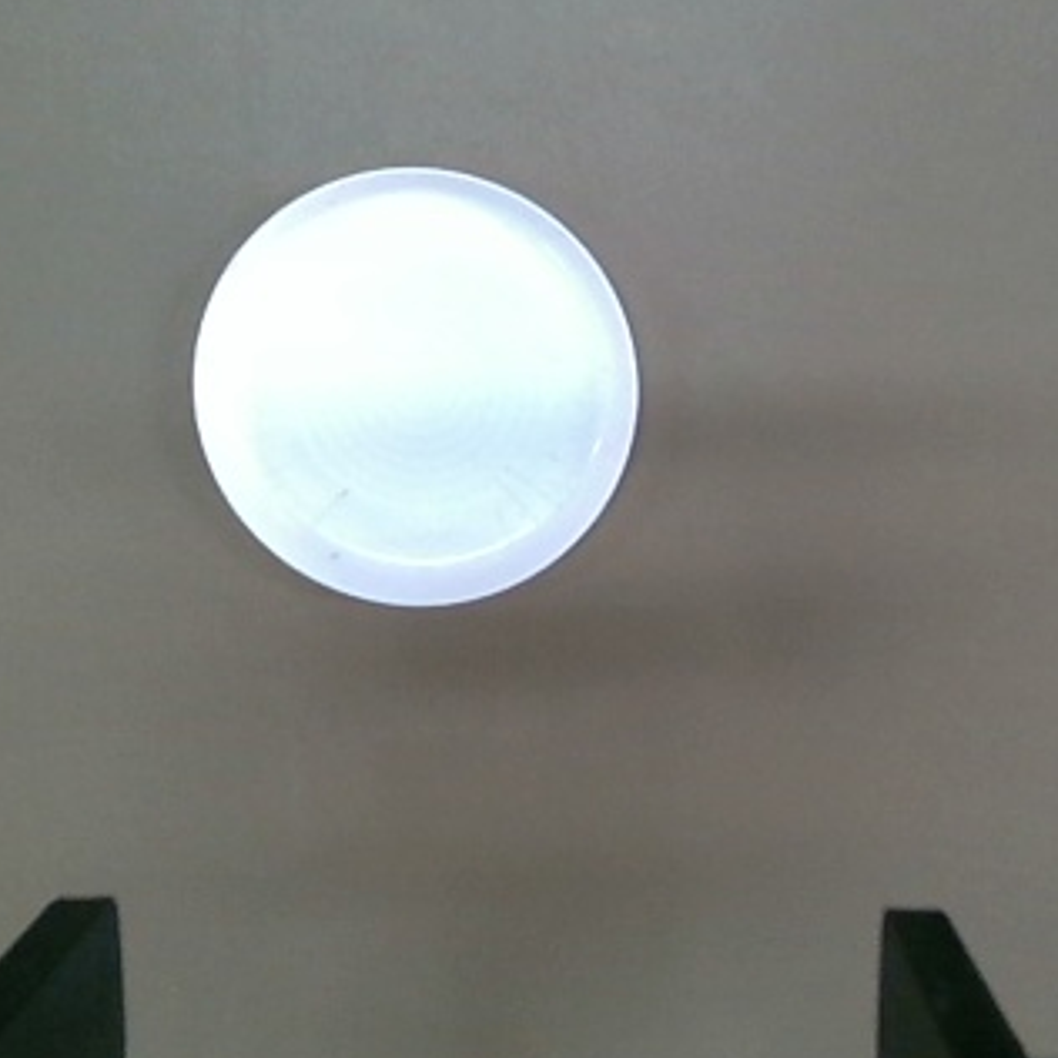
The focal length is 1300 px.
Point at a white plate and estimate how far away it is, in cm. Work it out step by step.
Pixel: (413, 346)
Opposite edges: (195, 386), (637, 386)
Size in pixels = 637 - 195 = 442 px
Physical size ≈ 18.5 cm
Depth = focal length * physical size / size in pixels = 1300 * 18.5 / 442 = 54.4 cm
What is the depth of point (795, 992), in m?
0.620
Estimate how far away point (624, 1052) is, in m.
0.623
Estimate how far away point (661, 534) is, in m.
0.576
